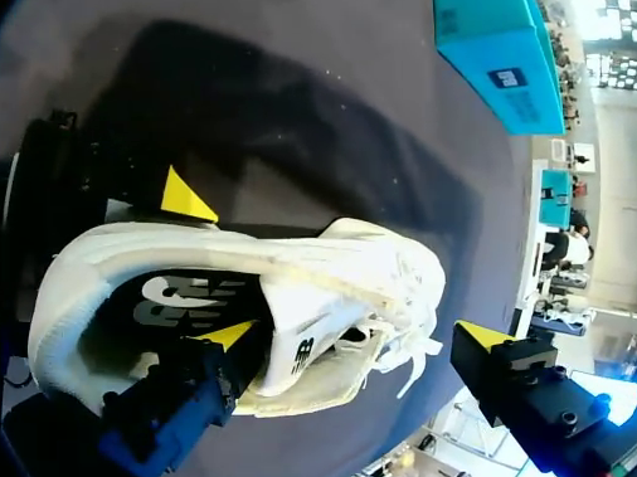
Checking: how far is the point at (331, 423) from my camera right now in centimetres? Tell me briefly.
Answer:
Somewhere near 25.0 centimeters.
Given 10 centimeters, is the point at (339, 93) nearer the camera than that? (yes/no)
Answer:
No.
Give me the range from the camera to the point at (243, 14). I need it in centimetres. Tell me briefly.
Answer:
Looks like 13.5 centimeters.
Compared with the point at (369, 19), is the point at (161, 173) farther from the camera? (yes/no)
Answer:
No.
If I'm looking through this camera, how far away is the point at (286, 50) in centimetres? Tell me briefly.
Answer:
Maybe 16.1 centimeters.
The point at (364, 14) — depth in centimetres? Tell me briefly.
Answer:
The camera is 19.0 centimeters from the point at (364, 14).
